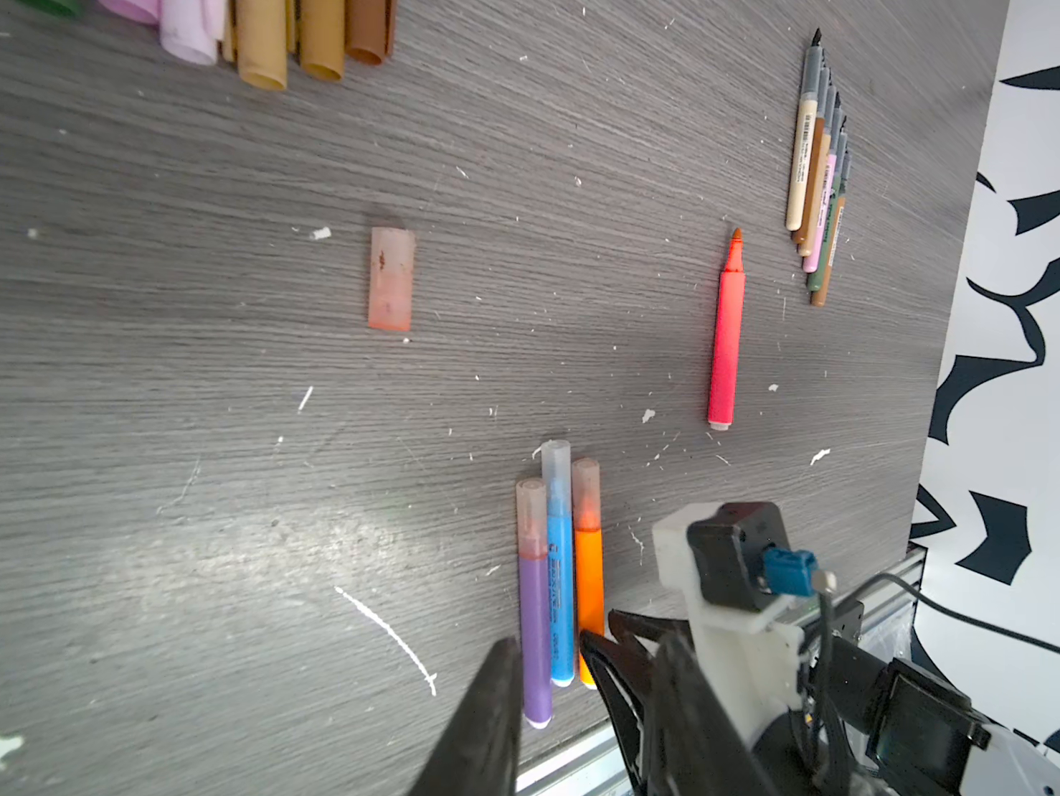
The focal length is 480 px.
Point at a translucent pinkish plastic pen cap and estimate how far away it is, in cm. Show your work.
Location: (531, 495)
Edges: (530, 479), (534, 560)
Apparent span = sqrt((534 - 530)**2 + (560 - 479)**2) = 81 px
Actual span ~ 3.9 cm
Distance = focal length * actual span / apparent span = 480 * 3.9 / 81 = 23.1 cm
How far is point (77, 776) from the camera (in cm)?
15.7
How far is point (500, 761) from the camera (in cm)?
7.6
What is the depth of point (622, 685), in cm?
23.3
